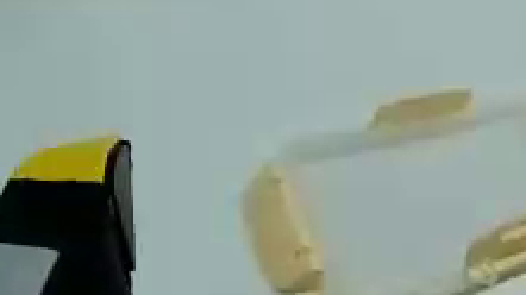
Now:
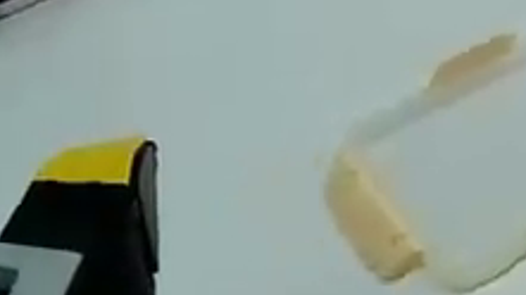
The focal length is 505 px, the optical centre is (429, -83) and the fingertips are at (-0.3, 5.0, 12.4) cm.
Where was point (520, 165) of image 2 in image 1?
[444, 218]
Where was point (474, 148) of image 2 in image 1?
[405, 191]
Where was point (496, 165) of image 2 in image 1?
[423, 211]
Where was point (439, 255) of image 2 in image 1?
[342, 284]
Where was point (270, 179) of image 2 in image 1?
[195, 171]
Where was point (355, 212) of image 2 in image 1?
[267, 221]
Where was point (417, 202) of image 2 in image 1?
[333, 229]
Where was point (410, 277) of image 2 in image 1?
out of view
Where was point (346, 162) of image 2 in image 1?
[272, 172]
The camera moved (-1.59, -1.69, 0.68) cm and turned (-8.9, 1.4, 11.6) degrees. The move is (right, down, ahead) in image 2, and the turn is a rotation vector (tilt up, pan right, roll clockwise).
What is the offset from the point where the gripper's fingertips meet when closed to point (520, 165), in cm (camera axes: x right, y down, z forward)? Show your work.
Same point in image 1: (444, 218)
Lens distortion: too large to triangulate
Estimated depth ≈ 23.3 cm
Right of the camera ≈ 4.6 cm
Down from the camera ≈ 12.7 cm
Offset = (right, down, depth) − fingertips = (4.6, 12.7, 23.3) − (-0.3, 5.0, 12.4) = (4.9, 7.7, 10.9) cm
Between the fingers? no
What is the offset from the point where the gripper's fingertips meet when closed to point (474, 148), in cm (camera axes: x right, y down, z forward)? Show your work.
Same point in image 1: (405, 191)
Lens distortion: too large to triangulate
Estimated depth ≈ 24.4 cm
Right of the camera ≈ 2.4 cm
Down from the camera ≈ 12.1 cm
Offset = (right, down, depth) − fingertips = (2.4, 12.1, 24.4) − (-0.3, 5.0, 12.4) = (2.7, 7.1, 12.0) cm
Between the fingers? no
